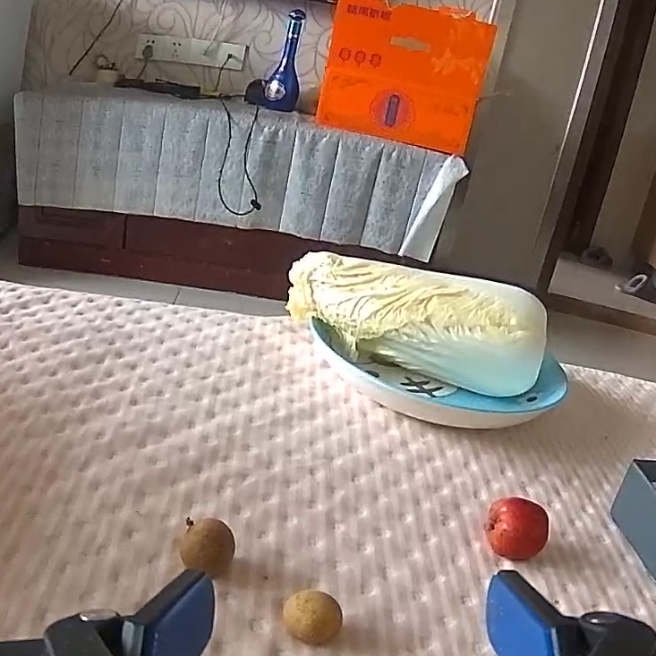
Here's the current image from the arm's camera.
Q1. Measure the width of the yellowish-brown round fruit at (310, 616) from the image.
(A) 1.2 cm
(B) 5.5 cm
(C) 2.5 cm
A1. C

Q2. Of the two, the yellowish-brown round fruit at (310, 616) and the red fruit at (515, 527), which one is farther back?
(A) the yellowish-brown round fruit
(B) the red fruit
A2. B

